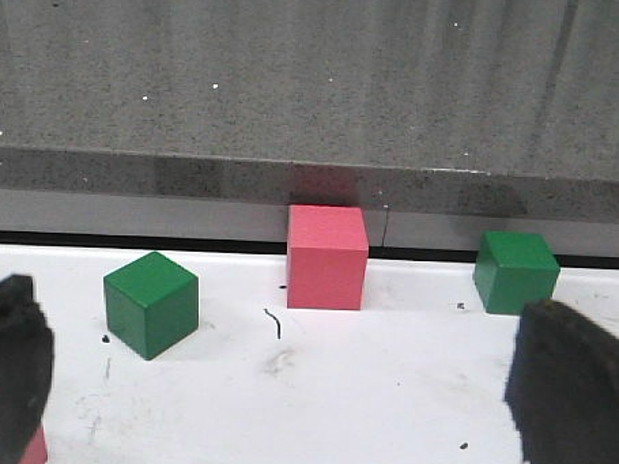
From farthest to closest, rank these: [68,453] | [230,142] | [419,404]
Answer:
[230,142] > [419,404] > [68,453]

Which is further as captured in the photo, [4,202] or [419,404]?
[4,202]

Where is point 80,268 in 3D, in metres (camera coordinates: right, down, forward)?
(-0.189, 0.030, 0.553)

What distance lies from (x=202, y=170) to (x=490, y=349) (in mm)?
264

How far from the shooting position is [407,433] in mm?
444

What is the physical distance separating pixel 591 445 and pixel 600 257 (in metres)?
0.574

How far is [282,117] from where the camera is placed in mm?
605

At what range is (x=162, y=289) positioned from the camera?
464mm

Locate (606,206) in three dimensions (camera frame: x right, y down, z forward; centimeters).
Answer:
(25.0, -2.2, 57.2)

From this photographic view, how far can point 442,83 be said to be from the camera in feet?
2.326

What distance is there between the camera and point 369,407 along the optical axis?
18.06 inches

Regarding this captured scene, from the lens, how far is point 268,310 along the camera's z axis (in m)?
0.529

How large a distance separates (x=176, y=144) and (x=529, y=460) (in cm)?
47.9

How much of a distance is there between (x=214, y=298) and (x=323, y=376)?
0.372ft

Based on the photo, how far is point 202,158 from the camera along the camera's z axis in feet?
1.751

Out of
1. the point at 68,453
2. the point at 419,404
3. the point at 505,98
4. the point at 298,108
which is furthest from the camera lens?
the point at 505,98

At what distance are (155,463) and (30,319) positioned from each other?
0.345 metres

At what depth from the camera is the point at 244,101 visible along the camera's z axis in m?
0.630

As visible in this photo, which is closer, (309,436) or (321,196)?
(309,436)

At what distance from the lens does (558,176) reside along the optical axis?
1.815 ft

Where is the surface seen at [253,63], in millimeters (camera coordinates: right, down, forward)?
(-61, -185, 718)

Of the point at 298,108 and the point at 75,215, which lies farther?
the point at 298,108

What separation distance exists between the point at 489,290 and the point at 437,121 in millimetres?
174
